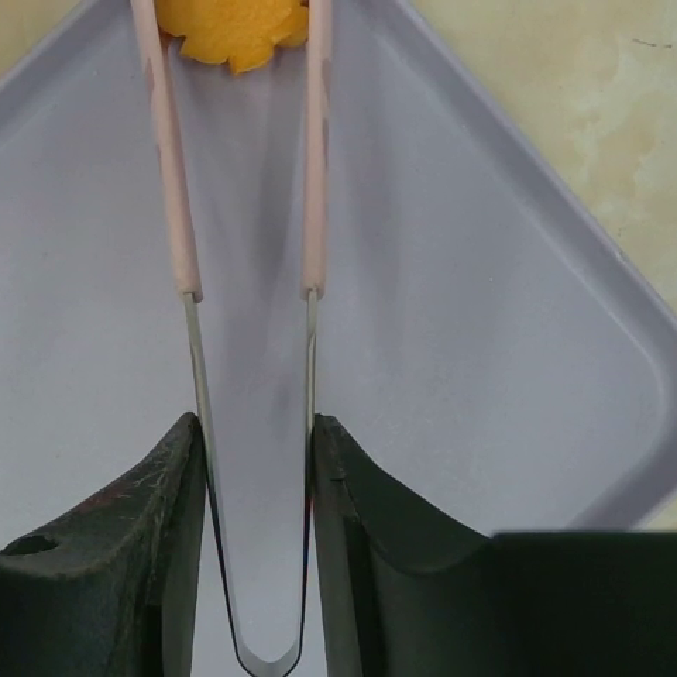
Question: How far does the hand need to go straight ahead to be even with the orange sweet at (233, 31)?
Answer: Around 10 centimeters to go.

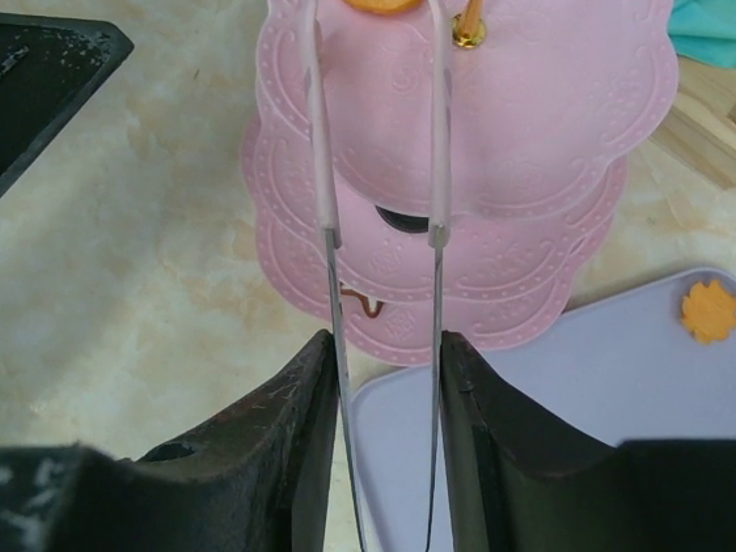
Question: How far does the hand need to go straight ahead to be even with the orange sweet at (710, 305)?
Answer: Around 15 centimeters to go.

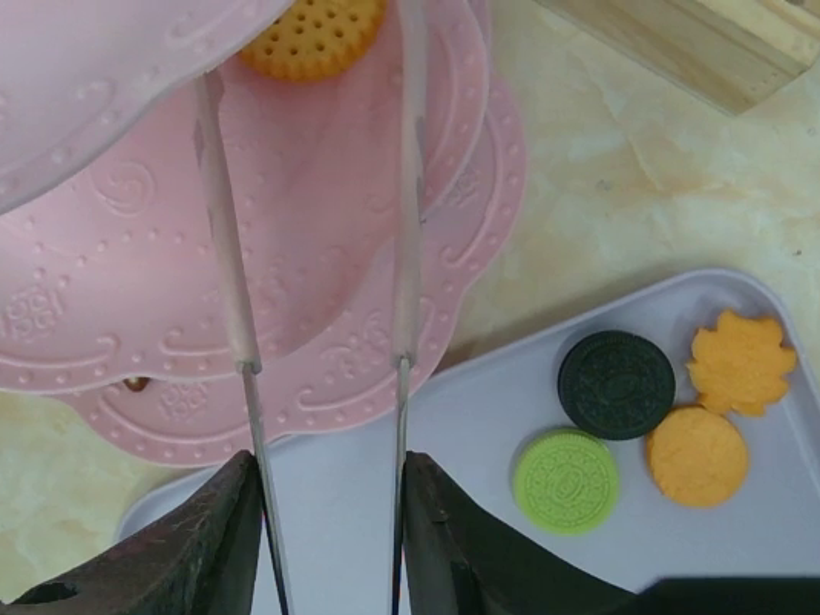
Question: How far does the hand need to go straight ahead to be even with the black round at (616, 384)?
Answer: Around 9 centimeters to go.

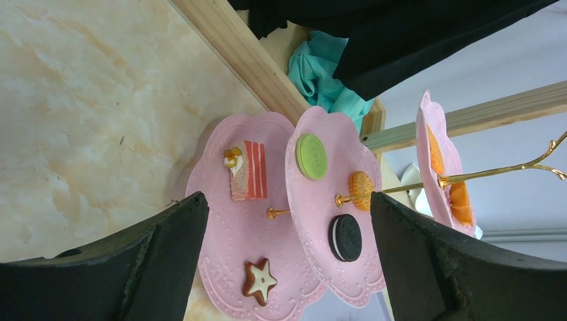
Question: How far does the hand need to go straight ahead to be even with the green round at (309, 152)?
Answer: Around 10 centimeters to go.

